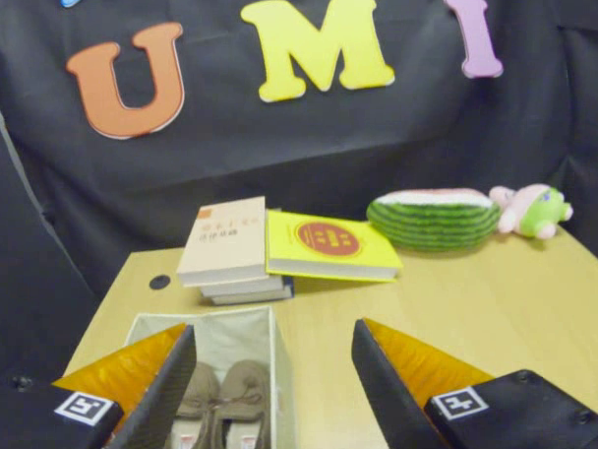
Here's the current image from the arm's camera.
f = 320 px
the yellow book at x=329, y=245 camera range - 0.608 meters
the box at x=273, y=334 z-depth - 0.345 meters
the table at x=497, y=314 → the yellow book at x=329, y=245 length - 0.363 meters
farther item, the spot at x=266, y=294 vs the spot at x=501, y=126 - the spot at x=501, y=126
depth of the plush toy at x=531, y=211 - 0.563 meters
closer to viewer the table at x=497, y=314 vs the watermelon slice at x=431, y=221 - the table
